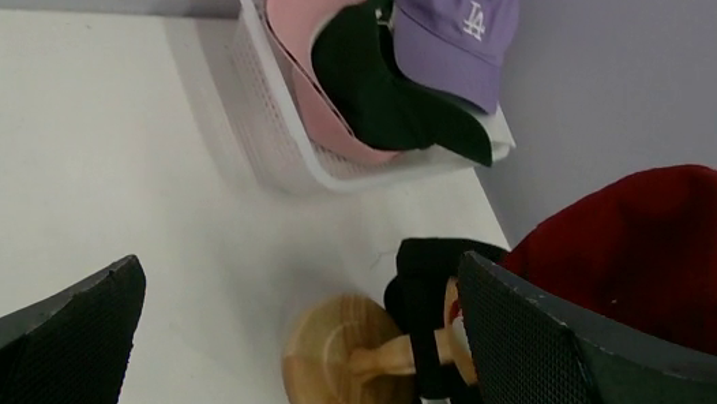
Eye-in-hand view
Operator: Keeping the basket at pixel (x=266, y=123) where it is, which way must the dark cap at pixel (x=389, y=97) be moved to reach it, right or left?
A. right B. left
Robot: B
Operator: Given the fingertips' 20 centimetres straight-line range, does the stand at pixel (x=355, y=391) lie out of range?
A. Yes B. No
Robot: A
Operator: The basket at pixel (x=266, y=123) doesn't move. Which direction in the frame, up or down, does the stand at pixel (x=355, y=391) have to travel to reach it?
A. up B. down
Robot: A
